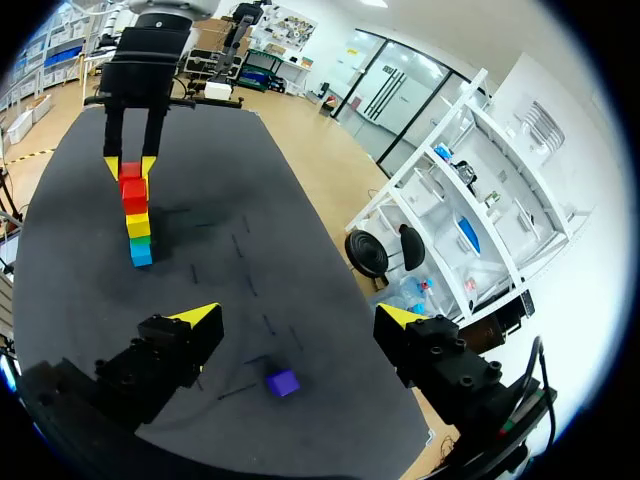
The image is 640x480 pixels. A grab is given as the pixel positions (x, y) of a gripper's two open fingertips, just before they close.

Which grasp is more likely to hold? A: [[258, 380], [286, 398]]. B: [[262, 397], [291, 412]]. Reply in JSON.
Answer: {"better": "A", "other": "slips"}

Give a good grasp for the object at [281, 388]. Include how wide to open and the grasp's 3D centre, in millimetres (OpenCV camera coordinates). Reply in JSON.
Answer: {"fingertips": [[261, 396], [295, 368]], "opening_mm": 66, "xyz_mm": [-37, 204, 234]}

